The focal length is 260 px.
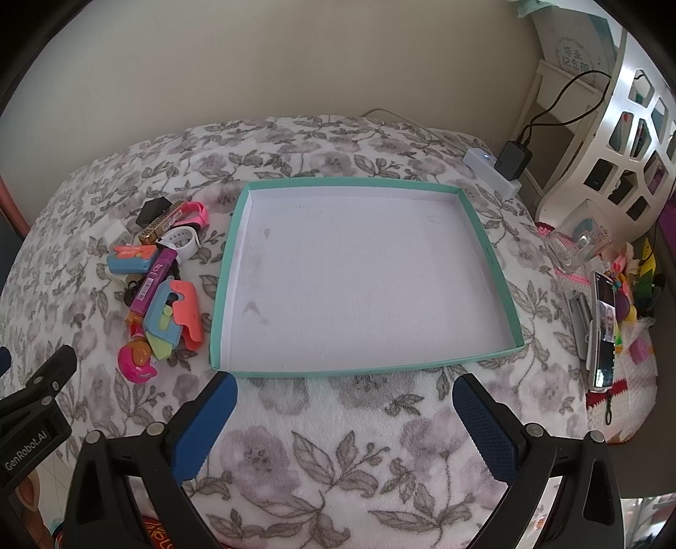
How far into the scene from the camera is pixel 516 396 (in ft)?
0.698

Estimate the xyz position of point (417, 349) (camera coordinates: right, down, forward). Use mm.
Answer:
(70, 48, 232)

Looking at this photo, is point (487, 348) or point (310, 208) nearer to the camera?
point (487, 348)

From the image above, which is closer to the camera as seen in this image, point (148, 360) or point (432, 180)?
point (148, 360)

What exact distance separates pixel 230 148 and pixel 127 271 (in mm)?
292

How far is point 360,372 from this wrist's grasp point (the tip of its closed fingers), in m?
0.082

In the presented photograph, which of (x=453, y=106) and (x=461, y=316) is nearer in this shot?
(x=461, y=316)

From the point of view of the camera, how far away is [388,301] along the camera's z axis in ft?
0.830

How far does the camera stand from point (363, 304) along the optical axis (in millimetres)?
250

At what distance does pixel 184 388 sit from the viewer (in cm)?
20.1

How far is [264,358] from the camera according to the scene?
8.65 inches

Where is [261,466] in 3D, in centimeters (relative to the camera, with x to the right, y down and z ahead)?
(-6.7, 14.0, 17.5)

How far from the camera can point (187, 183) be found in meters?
0.331

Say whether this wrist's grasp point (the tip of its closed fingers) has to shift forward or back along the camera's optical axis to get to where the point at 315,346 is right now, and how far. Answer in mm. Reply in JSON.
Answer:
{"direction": "forward", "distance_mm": 99}

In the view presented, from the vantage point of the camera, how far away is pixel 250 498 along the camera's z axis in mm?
159

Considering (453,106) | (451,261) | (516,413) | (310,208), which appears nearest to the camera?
(516,413)

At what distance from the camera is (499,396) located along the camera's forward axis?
0.213 meters

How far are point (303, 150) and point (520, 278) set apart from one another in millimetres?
379

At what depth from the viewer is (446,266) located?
10.95 inches

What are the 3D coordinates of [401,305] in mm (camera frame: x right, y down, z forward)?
(58, 7, 252)

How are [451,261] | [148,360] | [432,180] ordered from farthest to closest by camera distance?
[432,180] > [451,261] > [148,360]

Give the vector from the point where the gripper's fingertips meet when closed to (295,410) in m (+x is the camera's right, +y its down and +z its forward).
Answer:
(-0.041, 0.058, 0.073)

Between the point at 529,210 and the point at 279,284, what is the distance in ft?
1.729

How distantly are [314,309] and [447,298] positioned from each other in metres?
0.138

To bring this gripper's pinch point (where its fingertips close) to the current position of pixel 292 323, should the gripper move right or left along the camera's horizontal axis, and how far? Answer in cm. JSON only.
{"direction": "left", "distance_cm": 4.8}

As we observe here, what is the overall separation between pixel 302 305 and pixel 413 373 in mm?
121

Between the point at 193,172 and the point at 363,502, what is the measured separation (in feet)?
1.597
